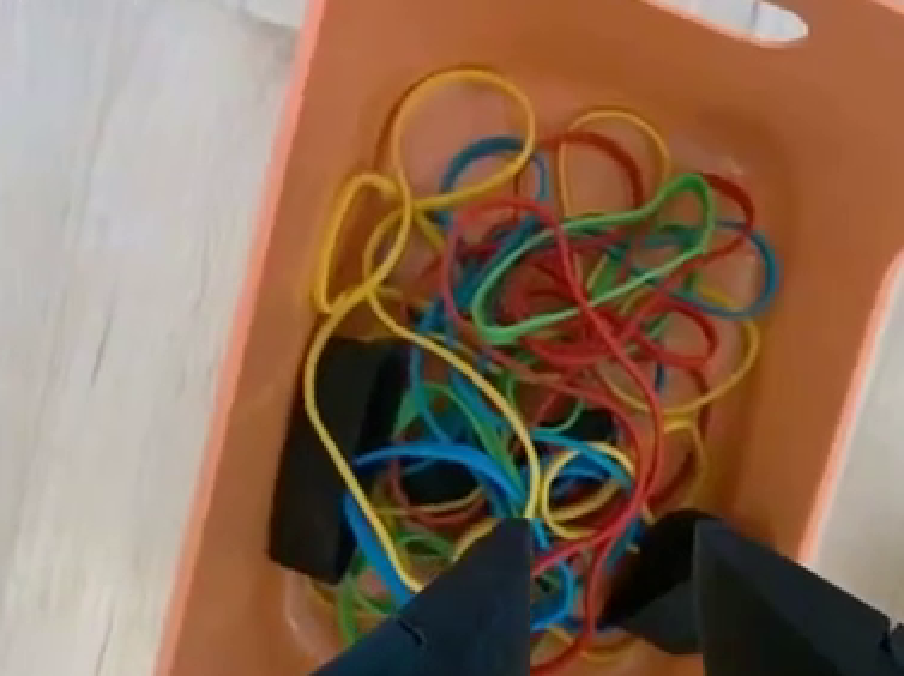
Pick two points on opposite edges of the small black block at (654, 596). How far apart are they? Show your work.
Actual span ≈ 3.4 cm
Edge pixels: (649, 641), (663, 517)
Apparent span = √((663 - 649)² + (641 - 517)²) = 125 px
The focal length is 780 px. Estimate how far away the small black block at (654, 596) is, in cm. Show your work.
Depth = focal length · actual span / apparent span = 780 · 3.4 / 125 = 21.2 cm
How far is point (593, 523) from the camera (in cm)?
20.1
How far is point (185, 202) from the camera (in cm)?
20.1
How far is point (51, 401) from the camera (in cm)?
20.1
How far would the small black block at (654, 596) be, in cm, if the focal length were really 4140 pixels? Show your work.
Depth = focal length · actual span / apparent span = 4140 · 3.4 / 125 = 112.6 cm
